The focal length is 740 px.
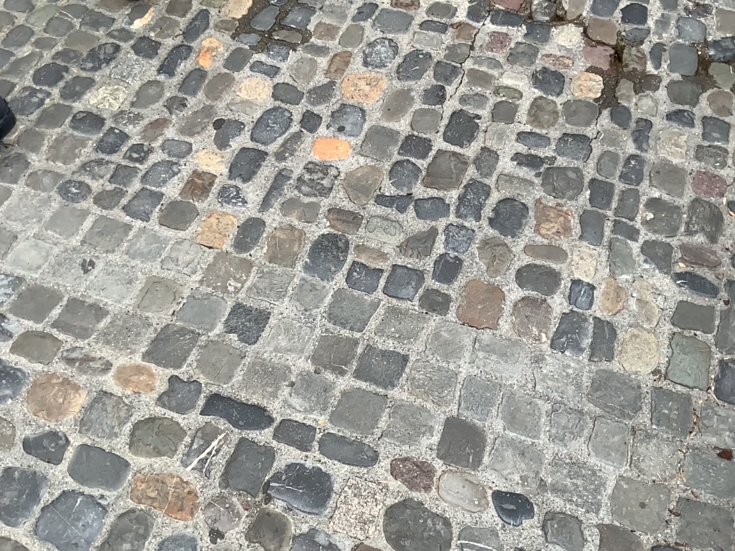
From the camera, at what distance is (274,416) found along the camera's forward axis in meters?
1.50

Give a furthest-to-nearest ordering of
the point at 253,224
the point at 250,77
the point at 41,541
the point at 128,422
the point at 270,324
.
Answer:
1. the point at 250,77
2. the point at 253,224
3. the point at 270,324
4. the point at 128,422
5. the point at 41,541

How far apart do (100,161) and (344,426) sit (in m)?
0.96

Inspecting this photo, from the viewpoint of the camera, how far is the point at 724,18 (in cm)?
221

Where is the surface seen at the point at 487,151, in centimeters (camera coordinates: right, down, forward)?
(31, -32, 190)

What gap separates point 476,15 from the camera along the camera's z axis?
2.22 metres

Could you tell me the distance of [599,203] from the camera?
1.80 meters

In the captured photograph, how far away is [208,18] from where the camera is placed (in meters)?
2.21

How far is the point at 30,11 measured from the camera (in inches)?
87.7

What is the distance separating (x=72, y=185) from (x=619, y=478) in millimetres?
1431

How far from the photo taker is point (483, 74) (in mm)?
2068

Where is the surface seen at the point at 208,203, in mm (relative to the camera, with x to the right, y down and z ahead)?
(-390, -177, 1815)

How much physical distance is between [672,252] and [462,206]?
499 mm

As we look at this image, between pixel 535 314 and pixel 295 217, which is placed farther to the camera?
pixel 295 217

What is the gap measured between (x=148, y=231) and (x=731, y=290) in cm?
136

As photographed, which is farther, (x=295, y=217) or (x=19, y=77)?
(x=19, y=77)

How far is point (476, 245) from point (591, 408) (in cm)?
46

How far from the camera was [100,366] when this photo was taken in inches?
61.2

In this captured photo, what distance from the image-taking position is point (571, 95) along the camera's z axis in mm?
2021

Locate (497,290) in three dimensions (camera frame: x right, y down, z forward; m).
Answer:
(0.29, 0.03, 1.67)

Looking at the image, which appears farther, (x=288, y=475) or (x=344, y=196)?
(x=344, y=196)

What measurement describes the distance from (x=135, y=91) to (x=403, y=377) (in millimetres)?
1120

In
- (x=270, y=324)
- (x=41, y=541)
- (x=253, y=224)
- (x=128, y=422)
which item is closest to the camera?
(x=41, y=541)
